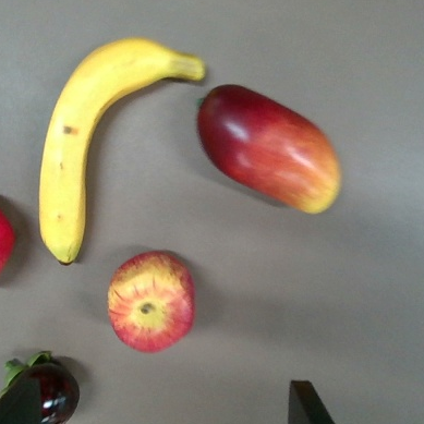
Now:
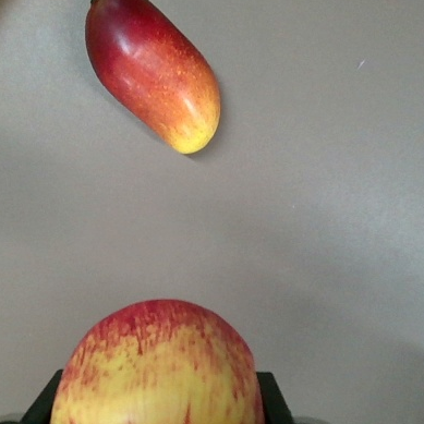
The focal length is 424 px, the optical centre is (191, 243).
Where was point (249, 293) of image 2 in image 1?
[401, 322]
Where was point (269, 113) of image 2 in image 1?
[376, 149]
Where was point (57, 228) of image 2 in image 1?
[204, 313]
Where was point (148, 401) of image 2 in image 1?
out of view
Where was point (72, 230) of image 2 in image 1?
[218, 311]
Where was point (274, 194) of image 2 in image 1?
[400, 222]
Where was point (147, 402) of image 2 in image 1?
out of view
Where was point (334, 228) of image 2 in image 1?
out of view
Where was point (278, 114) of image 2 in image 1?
[384, 147]
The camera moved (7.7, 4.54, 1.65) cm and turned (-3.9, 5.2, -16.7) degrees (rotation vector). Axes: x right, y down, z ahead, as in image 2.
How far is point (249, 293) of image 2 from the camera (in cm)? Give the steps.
Match in image 1: (401, 322)
Lens distortion: small
Corrected for the turn = (401, 322) rotated by (3.9, -5.2, 16.7) degrees = (328, 339)
Parallax in x = 328 - 249 = 79 px
Pixels from centre = 328 - 191 = 137 px
Depth = (focal length · move right - pixels from centre · move ahead) / parallax = (424 · 7.7 - 137 · 1.65) / 79 = (3264.8 - 226.05) / 79 = 3038.75 / 79 = 38.5 cm
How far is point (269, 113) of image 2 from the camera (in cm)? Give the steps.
Match in image 1: (376, 149)
Lens distortion: small
Corrected for the turn = (376, 149) rotated by (3.9, -5.2, 16.7) degrees = (357, 173)
Parallax in x = 357 - 269 = 88 px
Pixels from centre = 357 - 191 = 166 px
Depth = (focal length · move right - pixels from centre · move ahead) / parallax = (424 · 7.7 - 166 · 1.65) / 88 = (3264.8 - 273.9) / 88 = 2990.9 / 88 = 34.0 cm
